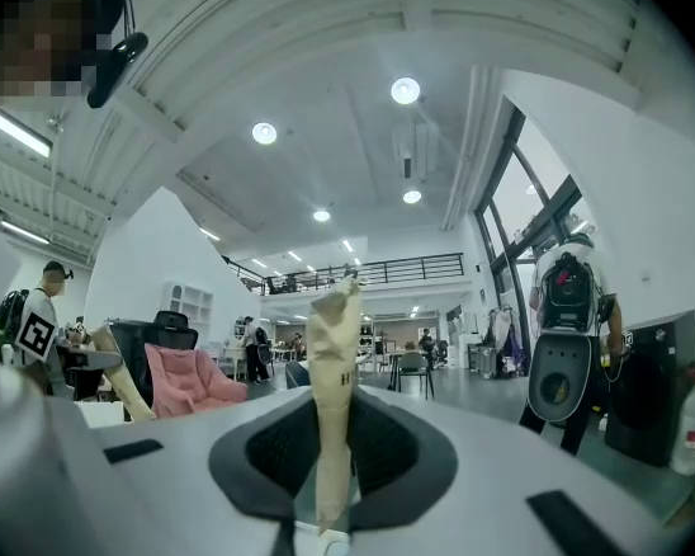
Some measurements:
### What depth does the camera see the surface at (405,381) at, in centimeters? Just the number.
393.1

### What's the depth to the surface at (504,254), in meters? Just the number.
3.771

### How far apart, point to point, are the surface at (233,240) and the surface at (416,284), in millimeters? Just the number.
8080

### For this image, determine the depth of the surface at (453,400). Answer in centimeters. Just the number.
232.0

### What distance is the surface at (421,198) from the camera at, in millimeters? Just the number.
5787

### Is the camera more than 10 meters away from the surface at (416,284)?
No.

